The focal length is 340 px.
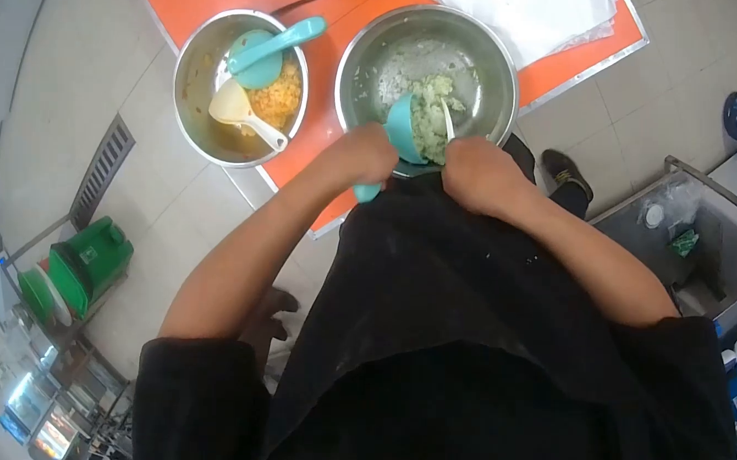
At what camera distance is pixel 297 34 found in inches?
14.67

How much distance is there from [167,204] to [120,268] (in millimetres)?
792

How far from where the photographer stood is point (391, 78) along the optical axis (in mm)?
460

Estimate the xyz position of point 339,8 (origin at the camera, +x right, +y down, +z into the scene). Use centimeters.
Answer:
(-4.9, -32.4, 41.9)

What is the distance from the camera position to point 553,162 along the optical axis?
1173 mm

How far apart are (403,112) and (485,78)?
0.134m

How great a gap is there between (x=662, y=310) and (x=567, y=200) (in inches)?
41.22

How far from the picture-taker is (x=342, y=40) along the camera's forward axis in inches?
17.32

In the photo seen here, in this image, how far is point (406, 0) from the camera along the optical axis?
39.5 centimetres

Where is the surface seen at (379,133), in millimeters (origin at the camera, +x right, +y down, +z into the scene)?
(11, -102, 349)

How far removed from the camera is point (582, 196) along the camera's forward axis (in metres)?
1.143

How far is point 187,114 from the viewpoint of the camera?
48.3 centimetres

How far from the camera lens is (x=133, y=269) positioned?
1885 millimetres

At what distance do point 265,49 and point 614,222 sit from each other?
149.4cm

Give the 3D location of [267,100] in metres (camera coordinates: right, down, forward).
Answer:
(-0.162, -0.201, 0.487)

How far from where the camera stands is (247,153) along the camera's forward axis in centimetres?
51.4
